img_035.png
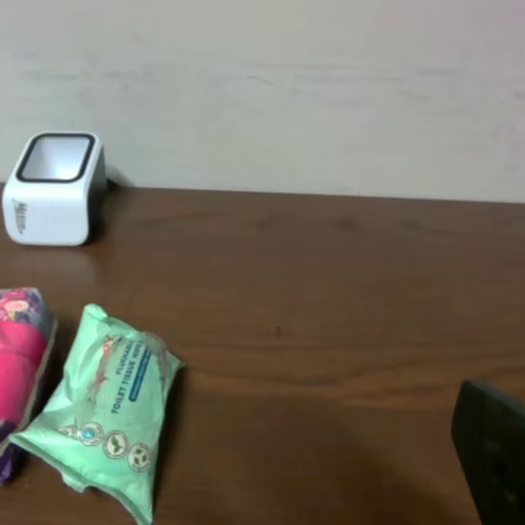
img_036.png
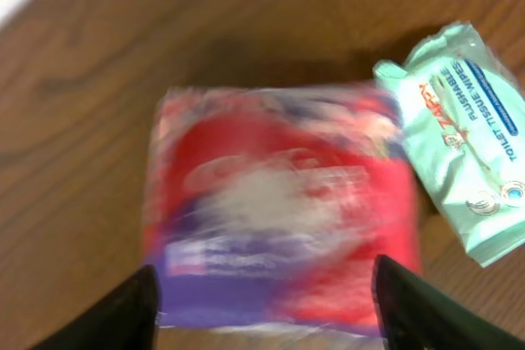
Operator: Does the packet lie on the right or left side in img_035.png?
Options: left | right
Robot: left
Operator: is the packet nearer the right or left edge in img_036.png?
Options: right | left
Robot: right
